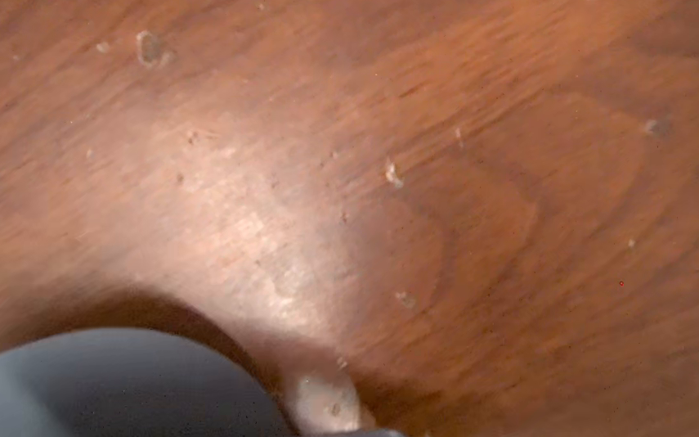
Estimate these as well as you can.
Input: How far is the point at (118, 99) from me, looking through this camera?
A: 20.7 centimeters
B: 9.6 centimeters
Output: B
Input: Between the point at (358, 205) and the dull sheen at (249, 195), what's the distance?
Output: 1.9 centimeters
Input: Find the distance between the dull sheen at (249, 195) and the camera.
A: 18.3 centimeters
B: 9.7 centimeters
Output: B
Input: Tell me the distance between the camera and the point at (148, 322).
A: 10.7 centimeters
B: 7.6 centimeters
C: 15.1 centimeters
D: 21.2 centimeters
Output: A
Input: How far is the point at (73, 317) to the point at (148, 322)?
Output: 1.4 centimeters
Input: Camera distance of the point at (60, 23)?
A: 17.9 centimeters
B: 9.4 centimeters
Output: B
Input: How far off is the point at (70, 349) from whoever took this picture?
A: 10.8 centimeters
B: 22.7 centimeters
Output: A
